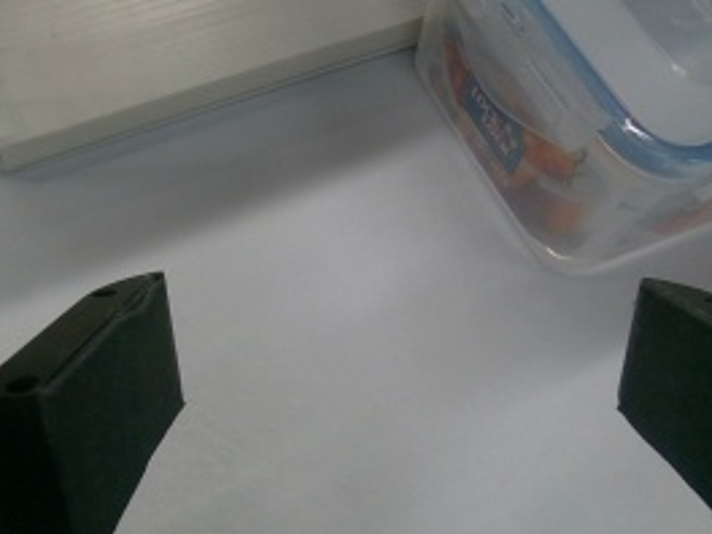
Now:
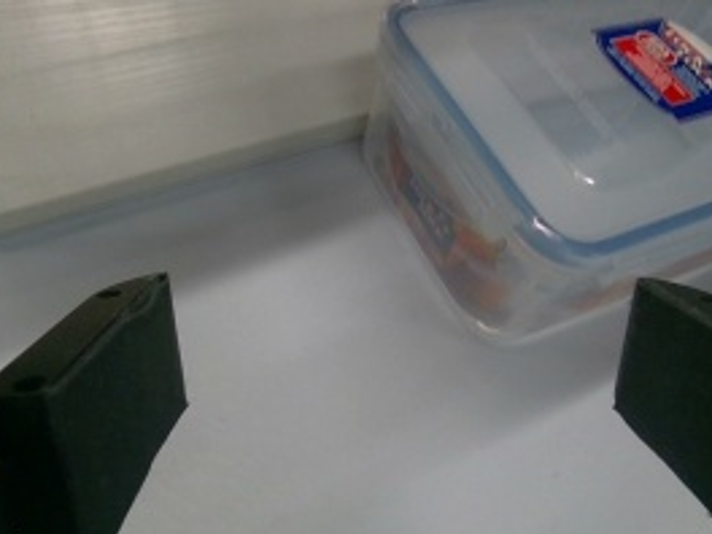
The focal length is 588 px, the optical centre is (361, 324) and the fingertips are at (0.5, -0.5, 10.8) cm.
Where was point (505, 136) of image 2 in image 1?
[589, 25]
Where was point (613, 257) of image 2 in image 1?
out of view
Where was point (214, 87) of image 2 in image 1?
out of view
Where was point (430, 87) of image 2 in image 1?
out of view
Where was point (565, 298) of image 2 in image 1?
[654, 216]
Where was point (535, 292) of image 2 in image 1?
[618, 211]
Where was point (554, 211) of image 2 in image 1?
[648, 110]
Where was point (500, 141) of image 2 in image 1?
[583, 31]
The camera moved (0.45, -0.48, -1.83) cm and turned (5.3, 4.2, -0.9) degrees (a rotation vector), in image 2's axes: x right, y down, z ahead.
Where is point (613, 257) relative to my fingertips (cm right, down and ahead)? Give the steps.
Match in image 1: out of view, so can't triangulate
Depth ≈ 17.0 cm
Right of the camera = (x - centre x) * depth / focal length = (613 - 361) * 17.0 / 588 = 7.3 cm
Down from the camera = (y - centre y) * depth / focal length = (257 - 324) * 17.0 / 588 = -1.9 cm
From the fingertips = (right, down, depth) - fingertips = (7.3, -1.9, 17.0) - (0.5, -0.5, 10.8) = (6.8, -1.4, 6.2) cm
Between the fingers? no
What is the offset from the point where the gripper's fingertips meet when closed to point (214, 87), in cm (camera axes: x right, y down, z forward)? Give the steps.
Match in image 1: out of view, so can't triangulate
Depth ≈ 24.3 cm
Right of the camera = (x - centre x) * depth / focal length = (214 - 361) * 24.3 / 588 = -6.1 cm
Down from the camera = (y - centre y) * depth / focal length = (87 - 324) * 24.3 / 588 = -9.8 cm
From the fingertips = (right, down, depth) - fingertips = (-6.1, -9.8, 24.3) - (0.5, -0.5, 10.8) = (-6.6, -9.3, 13.5) cm
Between the fingers? no
